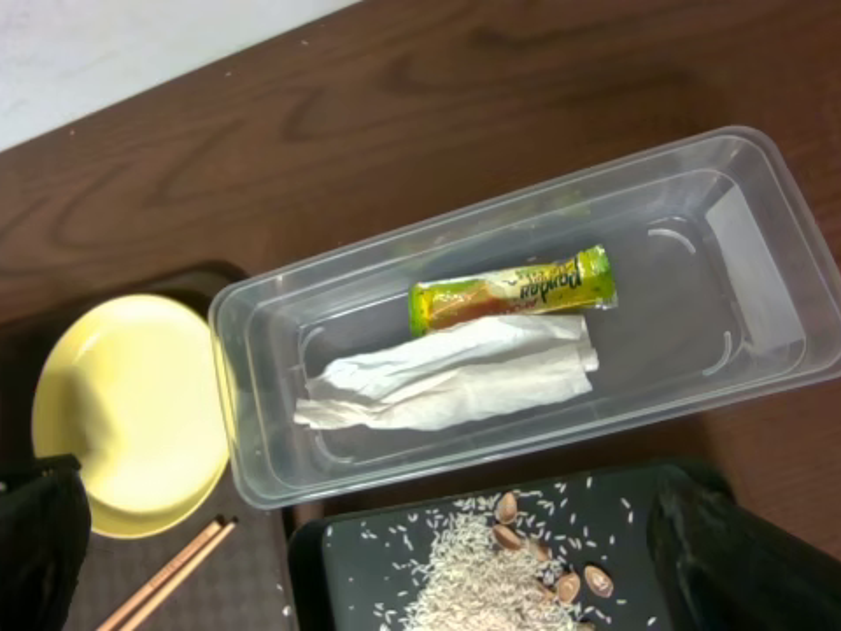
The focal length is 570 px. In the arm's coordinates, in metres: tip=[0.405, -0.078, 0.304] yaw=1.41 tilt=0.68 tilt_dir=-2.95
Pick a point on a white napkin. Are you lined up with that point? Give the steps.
White napkin: pixel (500, 365)
Going straight down, the gripper lands at: (482, 453)
Offset right in the picture ≈ 0.014 m
Offset up in the picture ≈ 0.054 m
Picture right, in the arm's axes = (cos(yaw), sin(yaw)) = (cos(1.41), sin(1.41)) = (0.160, 0.987)
Picture up, in the arm's axes = (-sin(yaw), cos(yaw)) = (-0.987, 0.160)
Move = offset right × picture right + offset up × picture up = 0.014 × (0.160, 0.987) + 0.054 × (-0.987, 0.160) = (-0.051, 0.022) m
Goal = tip + move = (0.405, -0.078) + (-0.051, 0.022) = (0.354, -0.056) m
Length of the move = √((-0.051)² + 0.022²) = 0.056 m
Lined up (within 0.02 m)? 0.056 ≥ 0.02, so no
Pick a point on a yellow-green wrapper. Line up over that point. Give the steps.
Yellow-green wrapper: pixel (570, 283)
Going straight down, the gripper lands at: (482, 453)
Offset right in the picture ≈ 0.060 m
Offset up in the picture ≈ 0.107 m
Picture right, in the arm's axes = (cos(yaw), sin(yaw)) = (cos(1.41), sin(1.41)) = (0.160, 0.987)
Picture up, in the arm's axes = (-sin(yaw), cos(yaw)) = (-0.987, 0.160)
Move = offset right × picture right + offset up × picture up = 0.060 × (0.160, 0.987) + 0.107 × (-0.987, 0.160) = (-0.096, 0.076) m
Goal = tip + move = (0.405, -0.078) + (-0.096, 0.076) = (0.309, -0.002) m
Length of the move = √((-0.096)² + 0.076²) = 0.122 m
Already lined up (within 0.02 m)? 0.122 ≥ 0.02, so no
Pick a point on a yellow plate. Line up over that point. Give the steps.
Yellow plate: pixel (127, 412)
Going straight down, the gripper lands at: (482, 453)
Offset right in the picture ≈ -0.284 m
Offset up in the picture ≈ 0.027 m
Picture right, in the arm's axes = (cos(yaw), sin(yaw)) = (cos(1.41), sin(1.41)) = (0.160, 0.987)
Picture up, in the arm's axes = (-sin(yaw), cos(yaw)) = (-0.987, 0.160)
Move = offset right × picture right + offset up × picture up = -0.284 × (0.160, 0.987) + 0.027 × (-0.987, 0.160) = (-0.072, -0.276) m
Goal = tip + move = (0.405, -0.078) + (-0.072, -0.276) = (0.333, -0.354) m
Length of the move = √((-0.072)² + (-0.276)²) = 0.285 m
Already lined up (within 0.02 m)? 0.285 ≥ 0.02, so no
